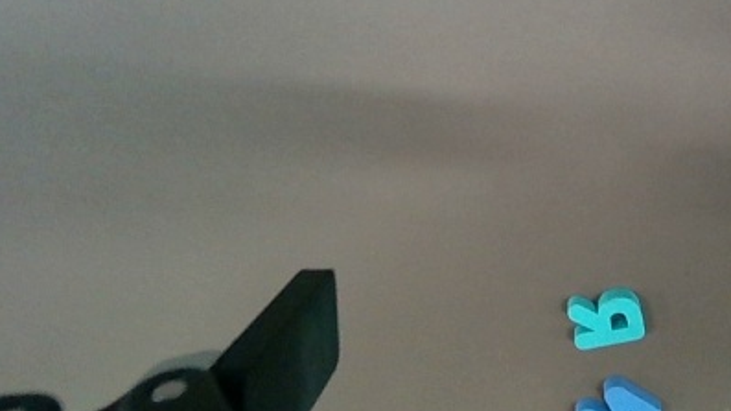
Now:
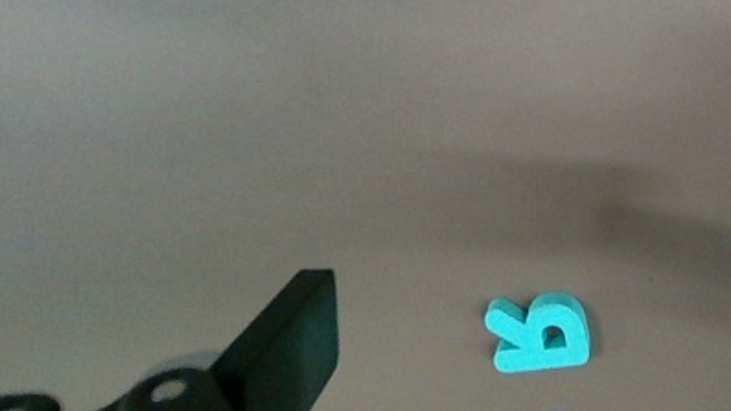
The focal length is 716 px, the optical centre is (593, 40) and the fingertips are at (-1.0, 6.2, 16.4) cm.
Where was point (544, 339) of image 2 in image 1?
[612, 323]
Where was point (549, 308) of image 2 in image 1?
[615, 300]
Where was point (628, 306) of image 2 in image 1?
[672, 295]
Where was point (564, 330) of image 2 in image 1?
[626, 316]
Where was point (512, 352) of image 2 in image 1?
[588, 334]
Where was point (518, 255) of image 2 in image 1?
[589, 262]
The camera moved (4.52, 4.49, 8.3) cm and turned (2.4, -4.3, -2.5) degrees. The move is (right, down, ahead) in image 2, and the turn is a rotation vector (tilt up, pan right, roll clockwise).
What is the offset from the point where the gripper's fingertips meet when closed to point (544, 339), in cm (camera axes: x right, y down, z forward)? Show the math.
Match in image 1: (612, 323)
Lens distortion: small
Without the rotation = (612, 323) rotated by (-2.4, 4.3, 2.5) degrees = (653, 361)
Disparity in x = 653 - 544 = 109 px
Pixels from centre = 653 - 593 = 60 px
Depth = (focal length * move right - pixels from centre * move ahead) / disparity = (716 * 4.52 - 60 * 8.3) / 109 = (3236.32 - 498) / 109 = 2738.32 / 109 = 25.1 cm
Right of the camera = (x - centre x) * depth / focal length = (544 - 593) * 25.1 / 716 = -1.7 cm
Down from the camera = (y - centre y) * depth / focal length = (339 - 40) * 25.1 / 716 = 10.5 cm
From the fingertips = (right, down, depth) - fingertips = (-1.7, 10.5, 25.1) - (-1.0, 6.2, 16.4) = (-0.7, 4.3, 8.7) cm
Between the fingers? no
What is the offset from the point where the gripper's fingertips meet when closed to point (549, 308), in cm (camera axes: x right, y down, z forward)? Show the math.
Match in image 1: (615, 300)
Lens distortion: small
Without the rotation = (615, 300) rotated by (-2.4, 4.3, 2.5) degrees = (658, 338)
Disparity in x = 658 - 549 = 109 px
Pixels from centre = 658 - 593 = 65 px
Depth = (focal length * move right - pixels from centre * move ahead) / disparity = (716 * 4.52 - 65 * 8.3) / 109 = (3236.32 - 539.5) / 109 = 2696.82 / 109 = 24.7 cm
Right of the camera = (x - centre x) * depth / focal length = (549 - 593) * 24.7 / 716 = -1.5 cm
Down from the camera = (y - centre y) * depth / focal length = (308 - 40) * 24.7 / 716 = 9.2 cm
From the fingertips = (right, down, depth) - fingertips = (-1.5, 9.2, 24.7) - (-1.0, 6.2, 16.4) = (-0.5, 3.0, 8.3) cm
Between the fingers? no
